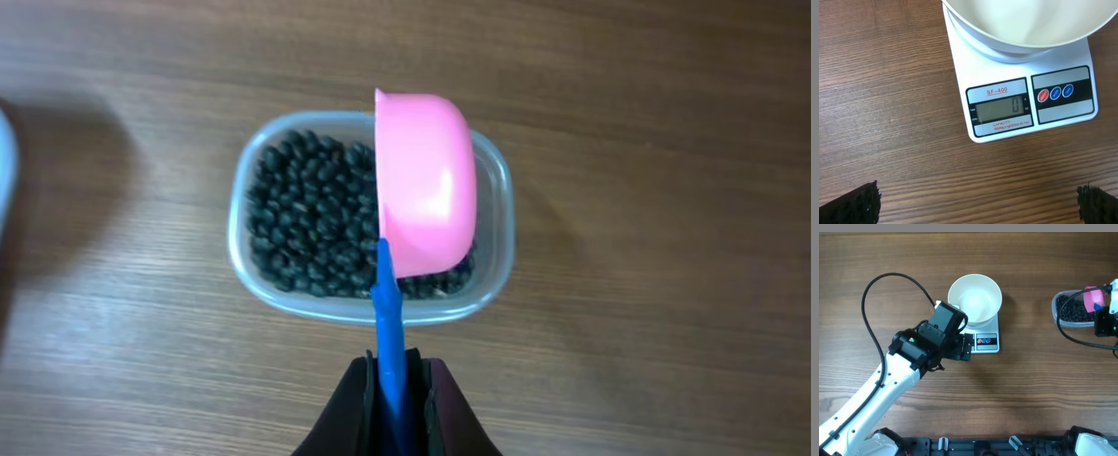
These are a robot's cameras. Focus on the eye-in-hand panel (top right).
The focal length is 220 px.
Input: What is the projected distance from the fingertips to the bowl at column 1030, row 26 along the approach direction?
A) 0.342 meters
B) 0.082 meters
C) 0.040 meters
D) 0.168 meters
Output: D)
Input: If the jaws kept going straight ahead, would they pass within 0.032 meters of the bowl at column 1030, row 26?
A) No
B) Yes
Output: A)
